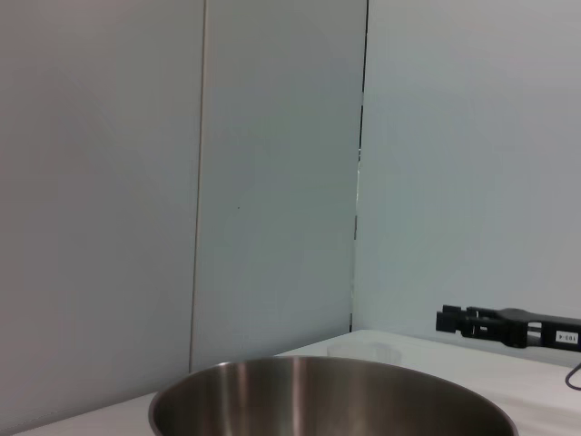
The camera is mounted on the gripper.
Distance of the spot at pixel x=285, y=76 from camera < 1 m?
Yes
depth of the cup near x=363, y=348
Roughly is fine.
0.80 m
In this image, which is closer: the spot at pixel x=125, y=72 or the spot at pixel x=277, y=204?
The spot at pixel x=125, y=72
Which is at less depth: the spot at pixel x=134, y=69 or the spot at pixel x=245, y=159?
The spot at pixel x=134, y=69
